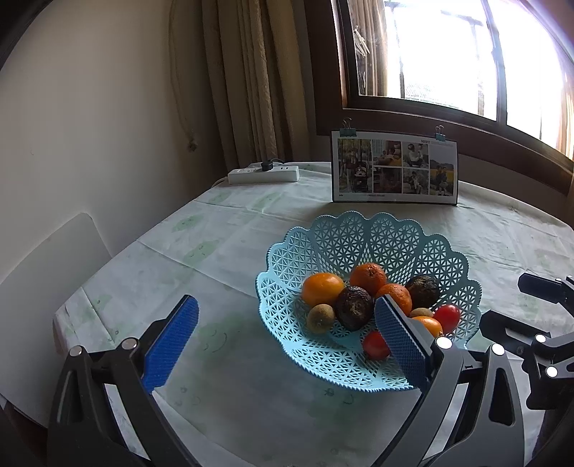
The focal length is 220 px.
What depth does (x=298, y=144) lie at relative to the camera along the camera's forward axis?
81.8 cm

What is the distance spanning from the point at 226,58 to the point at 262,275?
0.88 m

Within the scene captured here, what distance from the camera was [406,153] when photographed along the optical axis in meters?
0.38

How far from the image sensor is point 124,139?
1.710 ft

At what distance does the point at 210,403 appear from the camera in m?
0.14

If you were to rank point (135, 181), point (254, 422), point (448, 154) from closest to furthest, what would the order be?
point (254, 422) → point (448, 154) → point (135, 181)

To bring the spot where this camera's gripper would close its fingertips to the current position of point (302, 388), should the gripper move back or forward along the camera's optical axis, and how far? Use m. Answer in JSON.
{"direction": "forward", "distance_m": 0.024}

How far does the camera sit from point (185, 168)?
0.77 metres

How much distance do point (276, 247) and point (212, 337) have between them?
11.8 cm

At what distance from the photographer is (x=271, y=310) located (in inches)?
7.21

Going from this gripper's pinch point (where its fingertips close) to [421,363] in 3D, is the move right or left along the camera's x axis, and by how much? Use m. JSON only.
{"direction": "right", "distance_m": 0.050}

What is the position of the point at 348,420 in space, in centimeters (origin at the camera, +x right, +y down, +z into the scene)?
(5.1, 14.7, 12.5)

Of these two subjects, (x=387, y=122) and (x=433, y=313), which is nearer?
(x=433, y=313)

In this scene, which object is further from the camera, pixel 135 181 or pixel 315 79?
pixel 315 79

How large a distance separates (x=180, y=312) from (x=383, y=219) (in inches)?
9.97

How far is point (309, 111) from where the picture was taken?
807 millimetres

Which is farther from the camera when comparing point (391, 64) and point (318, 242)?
point (391, 64)

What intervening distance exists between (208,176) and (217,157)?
96mm

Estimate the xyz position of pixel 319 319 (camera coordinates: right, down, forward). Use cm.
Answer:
(3.1, 7.4, 18.4)

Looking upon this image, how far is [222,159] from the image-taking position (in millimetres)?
921

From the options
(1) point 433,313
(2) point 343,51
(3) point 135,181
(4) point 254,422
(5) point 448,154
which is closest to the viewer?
(4) point 254,422

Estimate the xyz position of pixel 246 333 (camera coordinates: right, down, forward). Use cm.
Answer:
(-3.9, 10.0, 20.7)

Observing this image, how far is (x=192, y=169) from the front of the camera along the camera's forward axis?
80.4 centimetres

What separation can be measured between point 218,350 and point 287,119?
80.1 cm

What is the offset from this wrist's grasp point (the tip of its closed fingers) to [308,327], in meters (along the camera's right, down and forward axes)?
(0.022, 0.050, 0.060)

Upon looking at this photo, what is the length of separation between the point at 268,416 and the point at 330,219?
0.745 feet

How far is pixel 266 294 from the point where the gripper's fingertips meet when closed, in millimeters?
66
